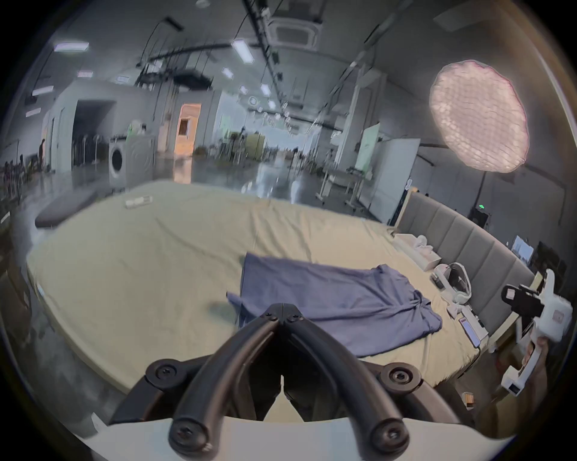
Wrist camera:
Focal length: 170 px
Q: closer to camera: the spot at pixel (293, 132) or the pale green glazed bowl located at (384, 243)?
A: Not in the image
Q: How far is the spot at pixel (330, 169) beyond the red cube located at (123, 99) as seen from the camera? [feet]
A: Not found
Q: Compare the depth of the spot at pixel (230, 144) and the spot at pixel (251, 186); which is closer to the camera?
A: spot at pixel (251, 186)
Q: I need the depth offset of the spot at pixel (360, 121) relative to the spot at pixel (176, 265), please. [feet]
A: 15.0
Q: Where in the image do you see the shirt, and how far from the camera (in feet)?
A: (337, 299), 1.4 feet
